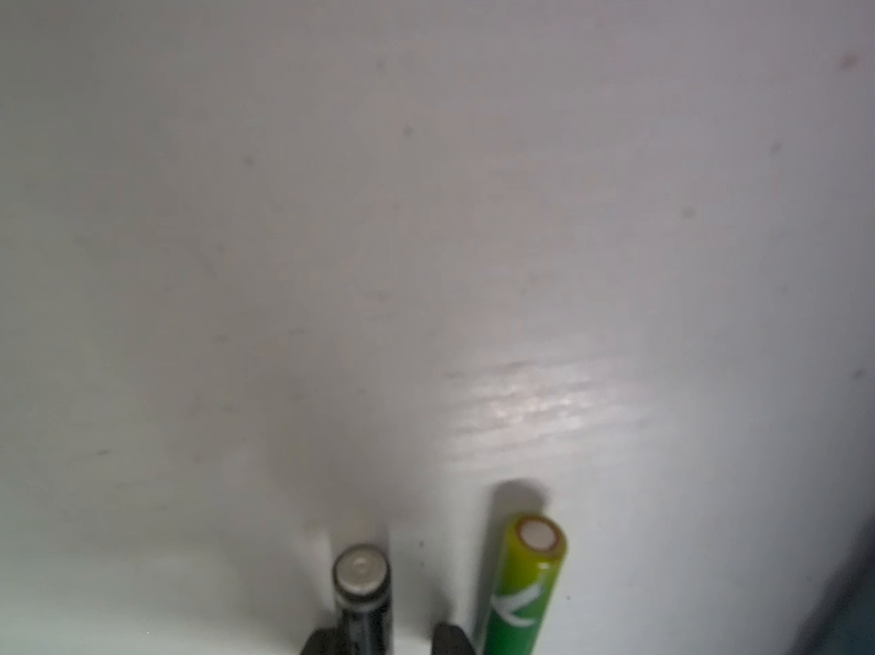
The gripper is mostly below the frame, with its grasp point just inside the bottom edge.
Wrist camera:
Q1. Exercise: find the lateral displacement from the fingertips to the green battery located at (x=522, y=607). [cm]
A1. 2.2 cm right.

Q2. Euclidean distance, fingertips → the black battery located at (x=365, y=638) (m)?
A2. Around 0.019 m.

